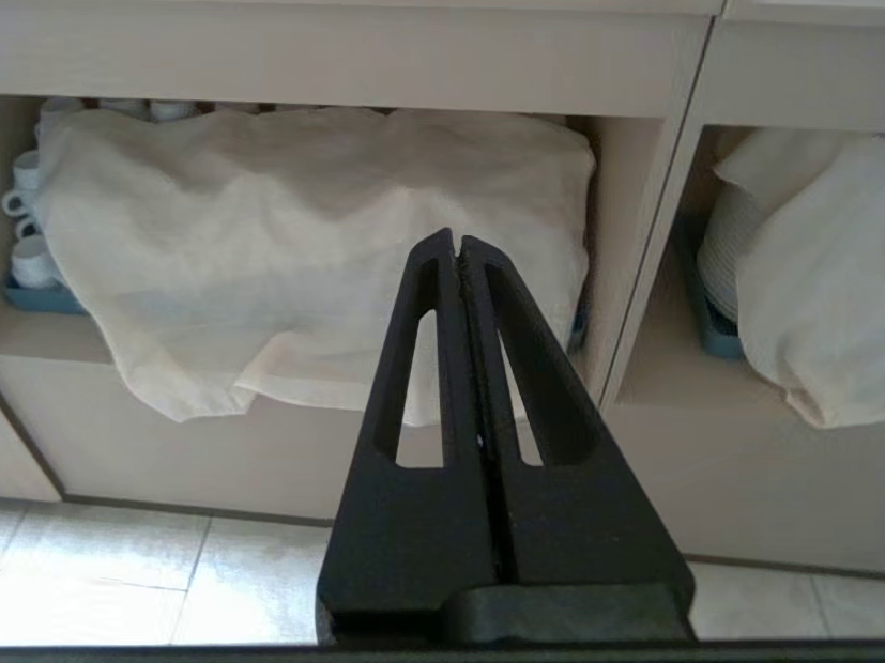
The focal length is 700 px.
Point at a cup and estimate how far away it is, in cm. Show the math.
Pixel: (36, 274)
Edges: (20, 239), (42, 288)
Span in the image = √((42 − 20)² + (288 − 239)²) = 54 px
Physical span ≈ 7.4 cm
Depth = focal length × physical span ÷ span in the image = 700 × 7.4 ÷ 54 = 95.9 cm
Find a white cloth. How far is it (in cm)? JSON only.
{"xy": [237, 220], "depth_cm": 85.9}
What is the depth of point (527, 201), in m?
0.833
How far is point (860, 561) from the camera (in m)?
1.047
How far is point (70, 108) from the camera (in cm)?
95.7
